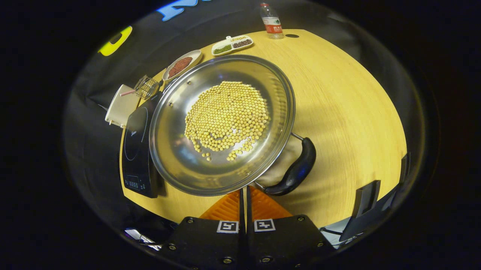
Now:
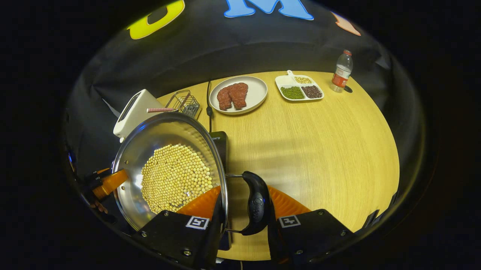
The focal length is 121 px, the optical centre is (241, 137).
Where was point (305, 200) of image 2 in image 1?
hidden
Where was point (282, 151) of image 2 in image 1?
hidden
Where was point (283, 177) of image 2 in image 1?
hidden
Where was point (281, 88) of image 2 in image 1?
[214, 50]
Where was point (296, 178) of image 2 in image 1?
hidden
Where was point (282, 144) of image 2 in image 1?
hidden
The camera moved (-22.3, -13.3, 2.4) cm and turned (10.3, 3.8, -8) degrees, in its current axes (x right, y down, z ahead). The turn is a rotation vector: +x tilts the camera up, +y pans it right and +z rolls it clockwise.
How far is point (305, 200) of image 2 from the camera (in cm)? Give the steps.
In image 1: hidden, so can't triangulate
Depth: about 21.7 cm
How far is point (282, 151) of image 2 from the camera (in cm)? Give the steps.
In image 1: hidden, so can't triangulate
Depth: about 29.2 cm
